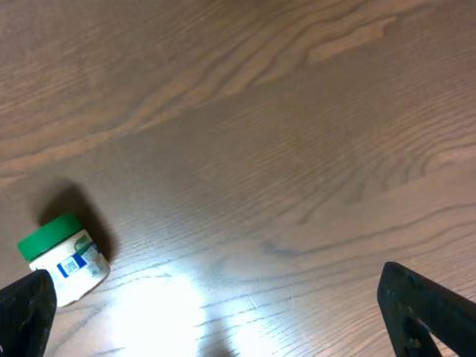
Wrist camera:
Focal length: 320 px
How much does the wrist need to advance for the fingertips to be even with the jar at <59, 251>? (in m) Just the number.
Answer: 0.19
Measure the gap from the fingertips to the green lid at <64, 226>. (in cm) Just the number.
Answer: 29
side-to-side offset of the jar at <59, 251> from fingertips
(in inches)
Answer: left by 6
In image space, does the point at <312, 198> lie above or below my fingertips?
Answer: above
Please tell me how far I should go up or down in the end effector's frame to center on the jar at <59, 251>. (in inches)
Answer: down by 5
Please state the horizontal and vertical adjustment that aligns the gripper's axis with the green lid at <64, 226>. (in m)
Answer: left by 0.16 and down by 0.12
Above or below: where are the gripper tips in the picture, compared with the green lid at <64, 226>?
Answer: below
